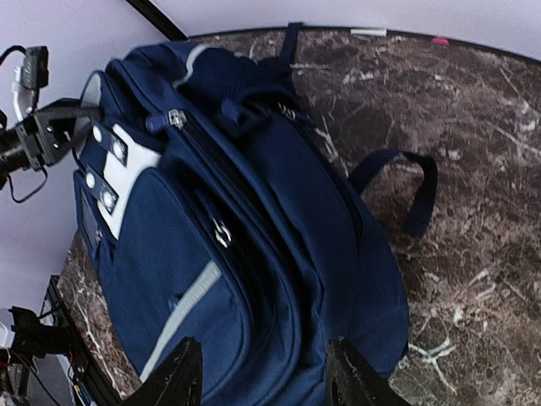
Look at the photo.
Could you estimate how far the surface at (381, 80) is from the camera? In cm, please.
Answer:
Estimated at 33.3 cm.
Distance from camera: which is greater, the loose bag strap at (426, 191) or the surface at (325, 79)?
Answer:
The surface at (325, 79).
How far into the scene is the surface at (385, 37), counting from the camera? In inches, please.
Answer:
Close to 13.8 in.
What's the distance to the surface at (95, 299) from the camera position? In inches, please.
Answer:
It's roughly 18.9 in from the lens.
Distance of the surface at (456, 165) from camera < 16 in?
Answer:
Yes
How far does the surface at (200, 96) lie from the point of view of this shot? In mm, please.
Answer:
Estimated at 225 mm.
